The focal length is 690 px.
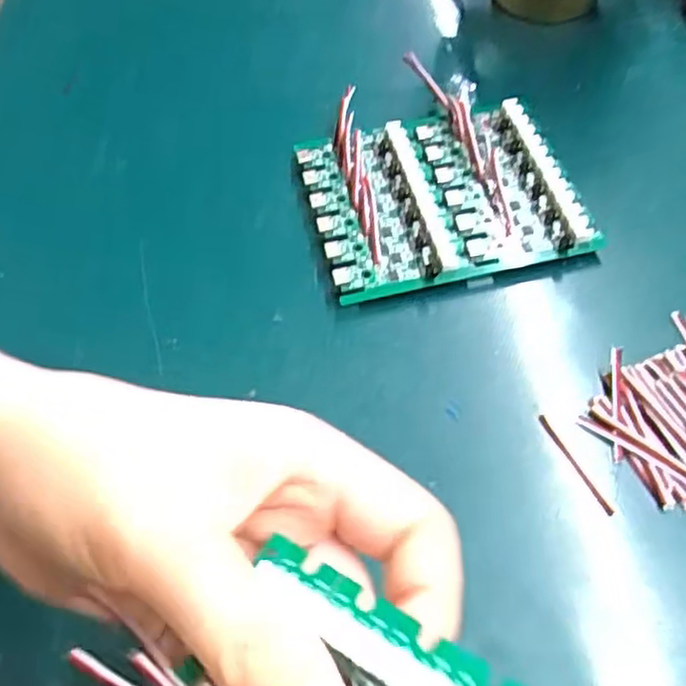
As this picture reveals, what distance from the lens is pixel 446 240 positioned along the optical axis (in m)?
0.316

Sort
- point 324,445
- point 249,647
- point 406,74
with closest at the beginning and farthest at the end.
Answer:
1. point 249,647
2. point 324,445
3. point 406,74

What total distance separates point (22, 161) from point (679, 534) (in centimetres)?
62.5

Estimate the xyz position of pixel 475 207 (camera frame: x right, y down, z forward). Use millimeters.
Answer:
(63, -64, 329)

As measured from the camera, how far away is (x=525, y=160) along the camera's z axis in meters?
0.340

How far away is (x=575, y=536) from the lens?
254mm

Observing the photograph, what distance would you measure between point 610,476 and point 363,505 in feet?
0.455

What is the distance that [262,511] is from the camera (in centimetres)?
17.3

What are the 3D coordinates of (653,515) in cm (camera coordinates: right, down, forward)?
(11.6, 6.4, 25.8)

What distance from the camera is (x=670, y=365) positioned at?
0.912ft

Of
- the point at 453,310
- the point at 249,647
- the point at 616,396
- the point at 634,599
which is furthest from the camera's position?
the point at 453,310

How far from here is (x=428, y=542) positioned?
16.7 cm

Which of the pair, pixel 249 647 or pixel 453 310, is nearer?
pixel 249 647

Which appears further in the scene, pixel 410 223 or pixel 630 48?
pixel 630 48

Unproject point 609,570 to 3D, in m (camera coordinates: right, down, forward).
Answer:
(0.096, 0.082, 0.247)

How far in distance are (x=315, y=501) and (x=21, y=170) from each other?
601mm

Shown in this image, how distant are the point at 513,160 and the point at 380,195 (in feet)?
0.224

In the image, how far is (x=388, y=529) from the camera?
0.557 feet

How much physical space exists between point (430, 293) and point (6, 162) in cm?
50.7

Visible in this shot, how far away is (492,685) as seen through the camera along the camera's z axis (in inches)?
5.47

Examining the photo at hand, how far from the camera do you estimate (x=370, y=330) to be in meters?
0.310

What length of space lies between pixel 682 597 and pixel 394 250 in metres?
0.181

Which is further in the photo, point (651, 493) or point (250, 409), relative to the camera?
point (651, 493)
